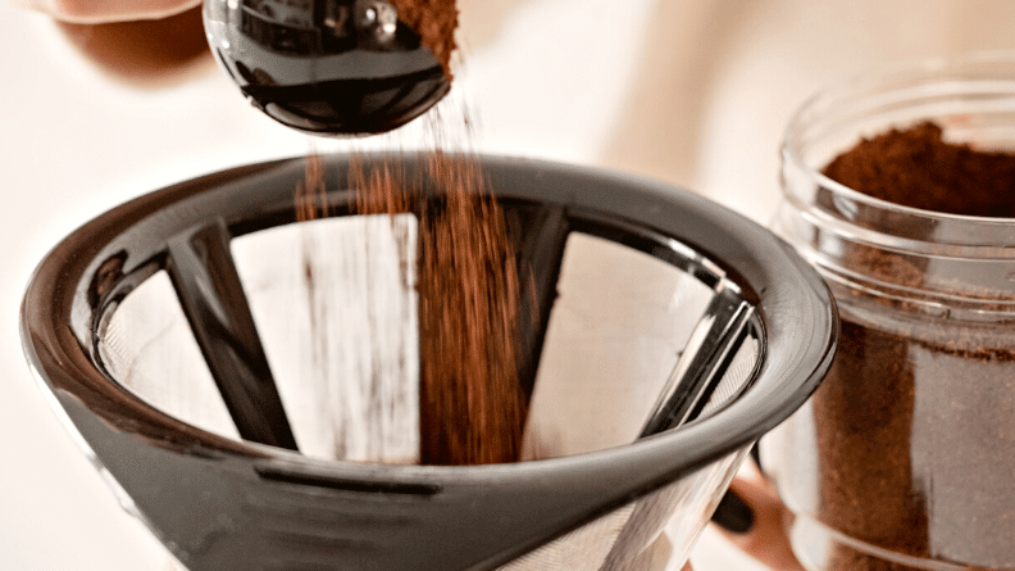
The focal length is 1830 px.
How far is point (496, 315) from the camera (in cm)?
33.5
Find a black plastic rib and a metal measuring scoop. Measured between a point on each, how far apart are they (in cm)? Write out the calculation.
Black plastic rib: at (228, 334), depth ≈ 32.5 cm
Metal measuring scoop: at (282, 1), depth ≈ 27.7 cm
Difference across the image ≈ 5.6 cm
Depth difference = 32.5 - 27.7 = 4.8 cm
Distance = √(difference across the image² + depth difference²) = √(5.6² + 4.8²) = 7.4 cm
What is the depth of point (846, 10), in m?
0.463
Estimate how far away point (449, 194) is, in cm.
32.8
